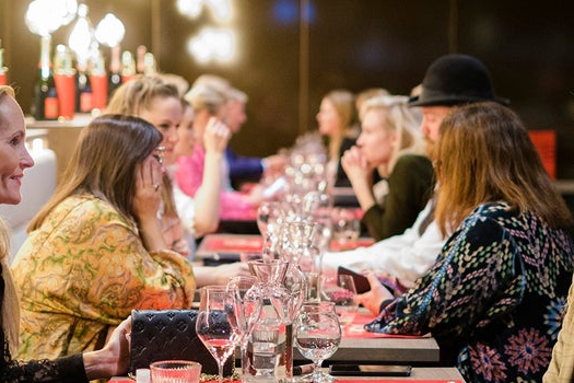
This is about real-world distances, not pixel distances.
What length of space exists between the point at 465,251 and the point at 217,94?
4.70 meters

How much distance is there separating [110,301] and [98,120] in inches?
26.4

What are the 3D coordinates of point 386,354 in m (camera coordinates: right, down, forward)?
(0.26, 0.42, 2.97)

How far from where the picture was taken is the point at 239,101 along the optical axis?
29.6 ft

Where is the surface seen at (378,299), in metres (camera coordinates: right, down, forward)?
(0.27, 0.32, 3.45)

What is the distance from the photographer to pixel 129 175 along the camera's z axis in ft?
11.0

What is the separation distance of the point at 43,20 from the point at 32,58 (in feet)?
6.68

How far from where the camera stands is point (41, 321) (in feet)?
9.95

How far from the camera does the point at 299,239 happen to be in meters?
3.59

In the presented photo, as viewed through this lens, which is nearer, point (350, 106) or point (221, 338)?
point (221, 338)

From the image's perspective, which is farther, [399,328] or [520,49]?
[520,49]

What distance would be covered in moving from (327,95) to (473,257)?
23.9 ft

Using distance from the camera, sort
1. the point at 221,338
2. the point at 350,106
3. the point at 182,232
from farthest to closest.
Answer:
the point at 350,106 > the point at 182,232 > the point at 221,338

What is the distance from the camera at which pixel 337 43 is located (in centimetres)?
1034

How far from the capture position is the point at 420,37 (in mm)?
10292

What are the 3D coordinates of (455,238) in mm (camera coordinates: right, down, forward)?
(460, 127, 3161)

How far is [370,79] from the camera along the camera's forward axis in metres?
10.3

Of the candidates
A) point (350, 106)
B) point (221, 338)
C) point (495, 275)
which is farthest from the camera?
point (350, 106)

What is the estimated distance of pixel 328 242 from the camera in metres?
5.08

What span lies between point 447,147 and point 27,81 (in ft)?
12.9

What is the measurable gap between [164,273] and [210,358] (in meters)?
0.65

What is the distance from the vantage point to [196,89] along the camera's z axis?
25.2 feet

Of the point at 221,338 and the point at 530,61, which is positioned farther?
the point at 530,61
